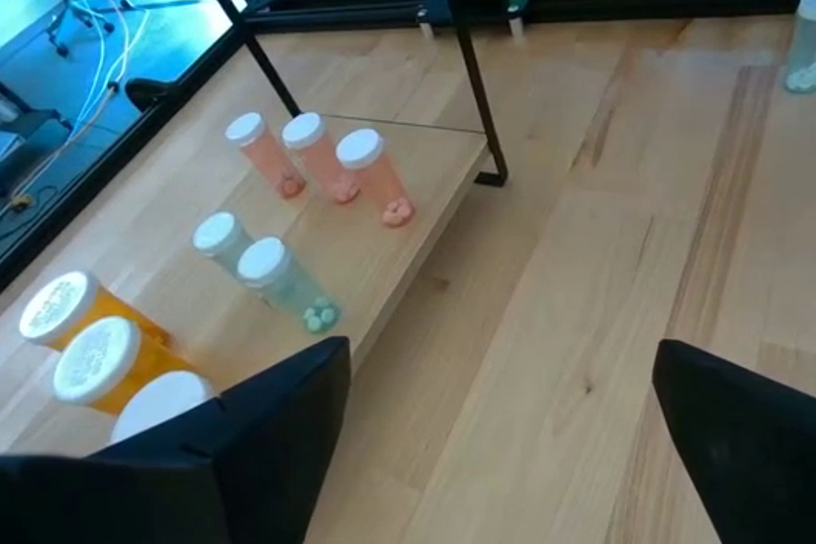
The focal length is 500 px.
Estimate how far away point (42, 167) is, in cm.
265.5
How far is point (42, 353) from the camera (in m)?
0.434
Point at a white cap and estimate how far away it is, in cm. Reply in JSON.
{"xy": [177, 390], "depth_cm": 21.2}
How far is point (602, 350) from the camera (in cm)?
28.4
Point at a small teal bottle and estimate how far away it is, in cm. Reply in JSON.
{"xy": [813, 60], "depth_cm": 32.8}
